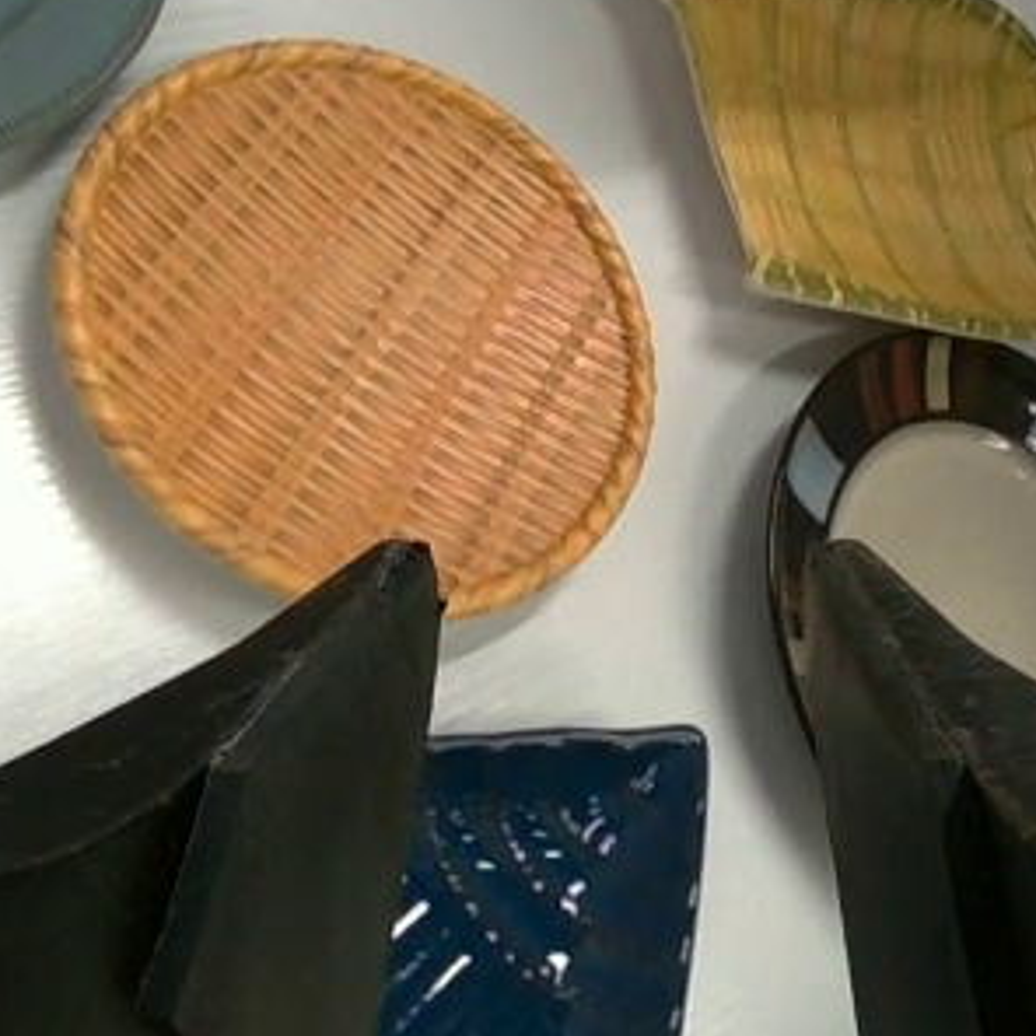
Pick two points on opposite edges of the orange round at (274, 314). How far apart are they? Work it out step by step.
Actual span ≈ 17.5 cm
Edges: (51, 285), (652, 363)
Apparent span = √((652 − 51)² + (363 − 285)²) = 606 px
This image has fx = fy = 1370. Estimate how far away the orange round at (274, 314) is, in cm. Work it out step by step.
Depth = focal length × actual span ÷ apparent span = 1370 × 17.5 ÷ 606 = 39.6 cm
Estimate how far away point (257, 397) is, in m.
0.363
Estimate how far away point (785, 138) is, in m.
0.510
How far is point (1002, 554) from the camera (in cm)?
50.5
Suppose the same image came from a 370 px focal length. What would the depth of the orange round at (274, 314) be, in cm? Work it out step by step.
Depth = focal length × actual span ÷ apparent span = 370 × 17.5 ÷ 606 = 10.7 cm
